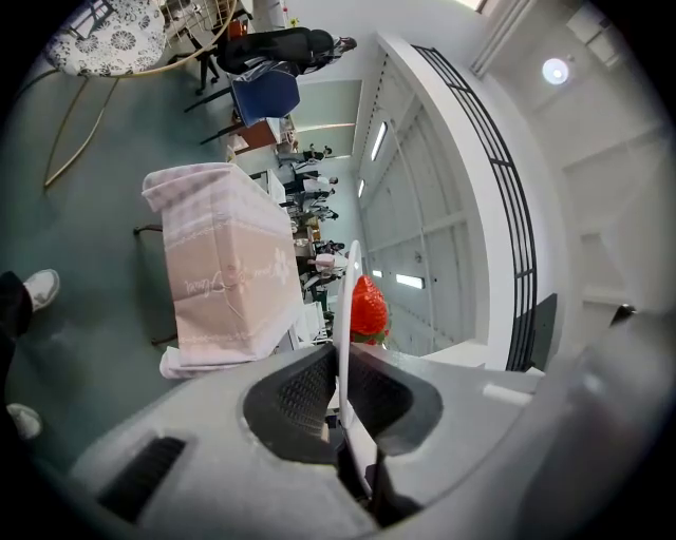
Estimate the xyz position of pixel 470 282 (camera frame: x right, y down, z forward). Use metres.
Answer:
(1.797, 0.216, 1.800)

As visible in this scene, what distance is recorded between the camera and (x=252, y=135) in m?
1.398

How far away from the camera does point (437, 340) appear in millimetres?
2454

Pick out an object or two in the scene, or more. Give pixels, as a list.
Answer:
- strawberry (369,309)
- plate (345,301)

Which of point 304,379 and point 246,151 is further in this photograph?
point 246,151

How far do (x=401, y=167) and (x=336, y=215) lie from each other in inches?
92.42

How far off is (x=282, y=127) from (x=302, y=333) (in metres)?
4.815

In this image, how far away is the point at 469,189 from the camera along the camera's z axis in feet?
4.122

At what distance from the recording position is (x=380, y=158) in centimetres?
348.9

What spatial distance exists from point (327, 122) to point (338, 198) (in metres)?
2.330

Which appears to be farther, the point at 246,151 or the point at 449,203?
the point at 449,203

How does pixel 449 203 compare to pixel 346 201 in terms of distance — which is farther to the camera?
pixel 346 201

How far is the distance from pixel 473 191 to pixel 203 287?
2.093m

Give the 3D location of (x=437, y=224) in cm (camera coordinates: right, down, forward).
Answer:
(141.1, -60.2, 201.1)

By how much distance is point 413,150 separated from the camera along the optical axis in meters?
2.343

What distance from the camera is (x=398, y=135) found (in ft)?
7.875

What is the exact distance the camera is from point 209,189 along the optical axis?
38.5 centimetres

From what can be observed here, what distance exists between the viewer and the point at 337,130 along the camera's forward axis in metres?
3.856
